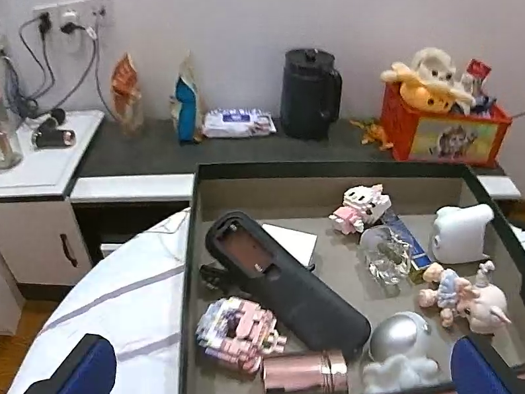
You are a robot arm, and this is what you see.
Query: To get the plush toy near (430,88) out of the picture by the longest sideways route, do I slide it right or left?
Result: left
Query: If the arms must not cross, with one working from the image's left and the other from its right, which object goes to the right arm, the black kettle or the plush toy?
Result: the plush toy
